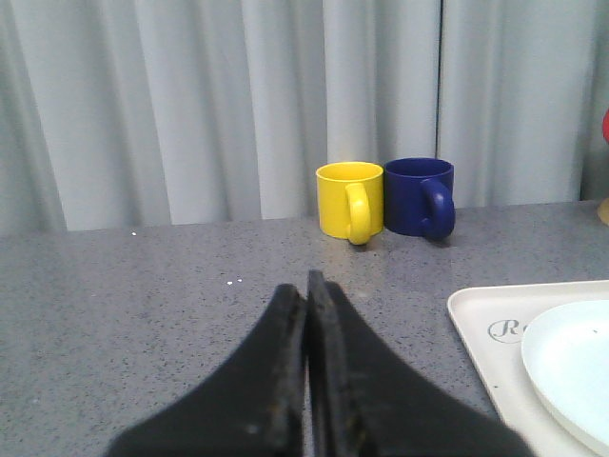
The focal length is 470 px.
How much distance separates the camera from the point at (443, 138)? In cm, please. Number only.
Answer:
64.7
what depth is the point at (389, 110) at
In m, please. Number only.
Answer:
0.655
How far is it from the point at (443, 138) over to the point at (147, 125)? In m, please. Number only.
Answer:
0.421
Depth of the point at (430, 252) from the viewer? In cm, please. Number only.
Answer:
55.9
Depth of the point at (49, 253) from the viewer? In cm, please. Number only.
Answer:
64.1
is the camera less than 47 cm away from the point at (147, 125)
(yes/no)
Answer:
no
